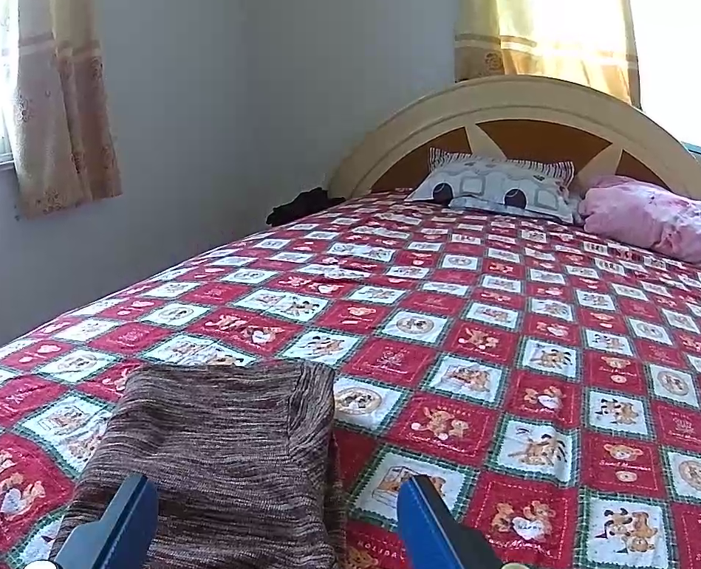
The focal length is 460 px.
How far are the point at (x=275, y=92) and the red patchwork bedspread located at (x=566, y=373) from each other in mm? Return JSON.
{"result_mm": 2075}

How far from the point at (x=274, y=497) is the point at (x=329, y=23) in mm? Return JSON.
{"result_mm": 2198}

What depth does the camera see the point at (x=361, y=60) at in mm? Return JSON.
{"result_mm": 1957}

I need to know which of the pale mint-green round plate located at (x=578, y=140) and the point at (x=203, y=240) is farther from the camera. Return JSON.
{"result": null}

